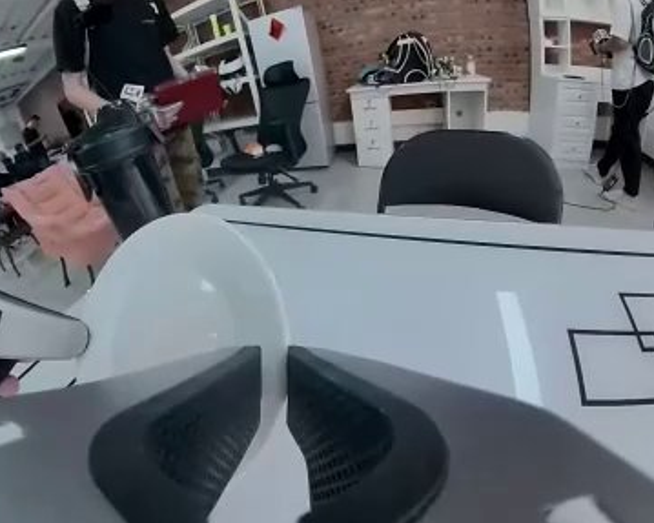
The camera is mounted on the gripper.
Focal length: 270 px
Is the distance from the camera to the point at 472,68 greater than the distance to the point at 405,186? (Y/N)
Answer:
Y
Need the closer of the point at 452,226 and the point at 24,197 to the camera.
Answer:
point at 452,226
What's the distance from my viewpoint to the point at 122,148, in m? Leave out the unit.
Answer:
0.200
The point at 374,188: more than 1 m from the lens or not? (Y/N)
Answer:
Y
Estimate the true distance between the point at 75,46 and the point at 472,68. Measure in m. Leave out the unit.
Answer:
2.743
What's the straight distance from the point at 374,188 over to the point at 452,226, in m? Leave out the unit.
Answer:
1.949
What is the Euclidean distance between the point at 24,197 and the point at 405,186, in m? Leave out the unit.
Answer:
2.309
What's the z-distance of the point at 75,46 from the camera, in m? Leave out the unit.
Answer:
0.494
